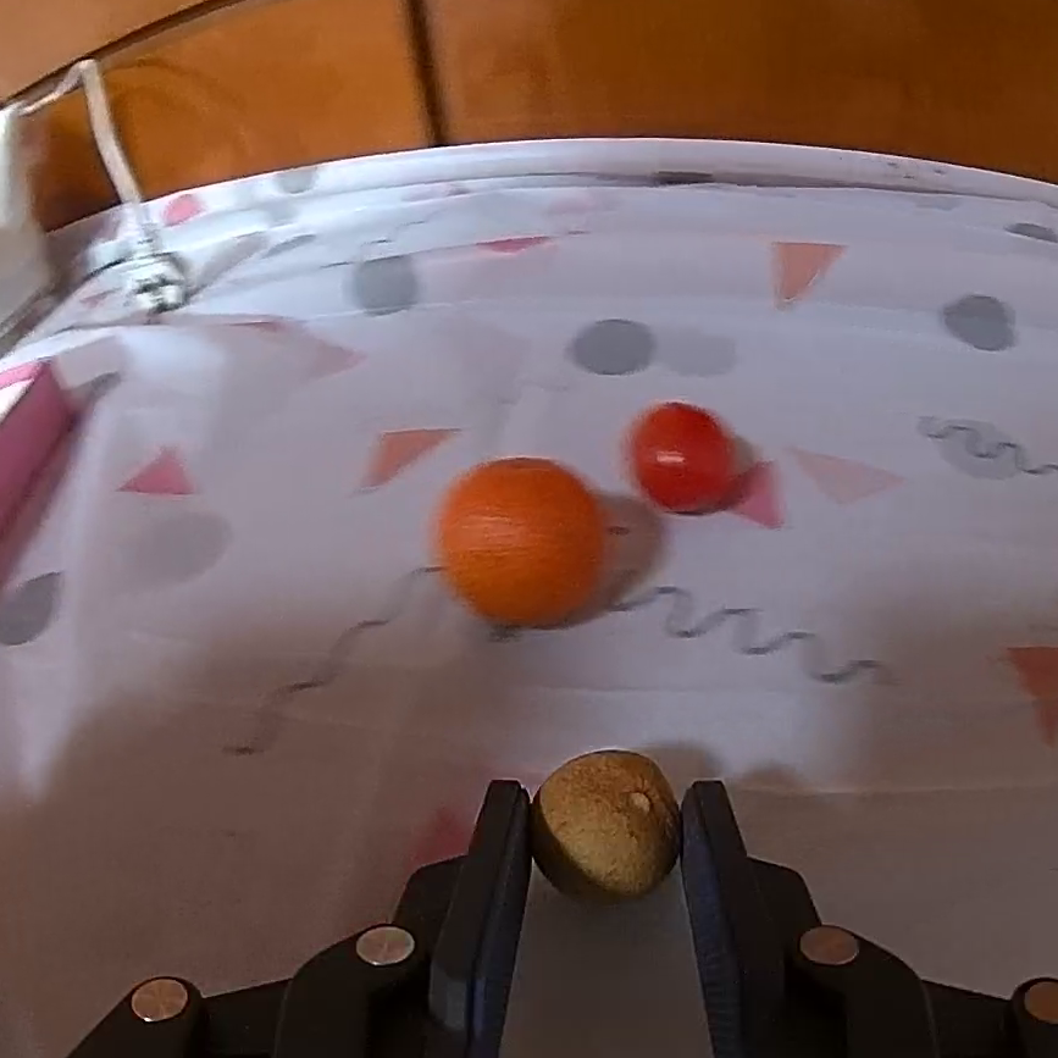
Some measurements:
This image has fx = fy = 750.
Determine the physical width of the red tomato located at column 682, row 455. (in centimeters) Around 2.7 centimeters
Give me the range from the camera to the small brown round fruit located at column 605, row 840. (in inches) Around 4.3 inches
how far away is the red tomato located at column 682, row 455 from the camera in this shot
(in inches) Around 7.3 inches
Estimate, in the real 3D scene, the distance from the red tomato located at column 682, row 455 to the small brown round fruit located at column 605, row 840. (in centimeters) Around 10.6 centimeters
